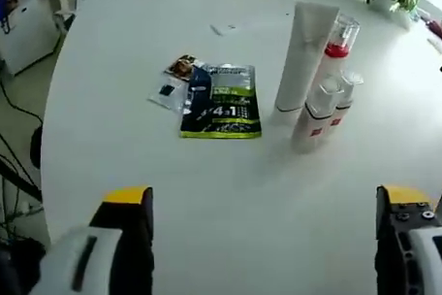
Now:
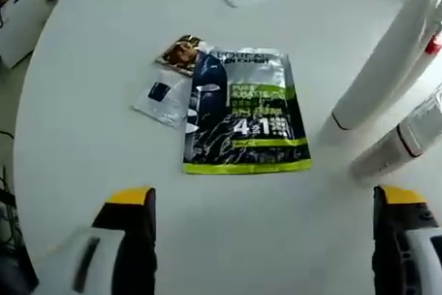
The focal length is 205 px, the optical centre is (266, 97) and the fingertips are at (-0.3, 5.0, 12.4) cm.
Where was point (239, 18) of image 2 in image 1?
[224, 43]
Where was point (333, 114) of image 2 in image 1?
[275, 102]
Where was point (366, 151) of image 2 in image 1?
[297, 125]
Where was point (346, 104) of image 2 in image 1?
[281, 94]
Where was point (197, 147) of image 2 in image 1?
[190, 122]
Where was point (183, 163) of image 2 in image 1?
[180, 131]
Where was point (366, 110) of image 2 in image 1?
[294, 97]
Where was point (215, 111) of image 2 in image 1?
[202, 102]
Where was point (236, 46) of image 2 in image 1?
[219, 62]
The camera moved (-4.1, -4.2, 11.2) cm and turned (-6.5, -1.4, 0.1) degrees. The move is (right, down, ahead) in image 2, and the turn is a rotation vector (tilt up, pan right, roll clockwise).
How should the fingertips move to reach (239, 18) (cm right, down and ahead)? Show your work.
In image 1: (224, 43)
Lens distortion: too large to triangulate
Depth by eye: about 30.7 cm
Right of the camera: about -4.2 cm
Down from the camera: about -12.4 cm
From the fingertips = (right, down, depth) - fingertips = (-4.2, -12.4, 30.7) - (-0.3, 5.0, 12.4) = (-3.9, -17.4, 18.3) cm
Between the fingers? no
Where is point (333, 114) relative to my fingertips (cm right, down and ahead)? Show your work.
In image 1: (275, 102)
Lens distortion: small
Without the rotation = (275, 102) rotated by (6.5, 1.4, -0.1) degrees = (280, 79)
Parallax in x = 280 - 333 = -53 px
Pixels from centre = 280 - 266 = 14 px
Depth = (focal length * move right - pixels from centre * move ahead) / parallax = (205 * (-4.1) - 14 * 11.2) / (-53) = (-840.5 - 156.8) / (-53) = -997.3 / (-53) = 18.8 cm
Right of the camera: about 6.5 cm
Down from the camera: about 1.6 cm
From the fingertips = (right, down, depth) - fingertips = (6.5, 1.6, 18.8) - (-0.3, 5.0, 12.4) = (6.8, -3.4, 6.4) cm
Between the fingers? no
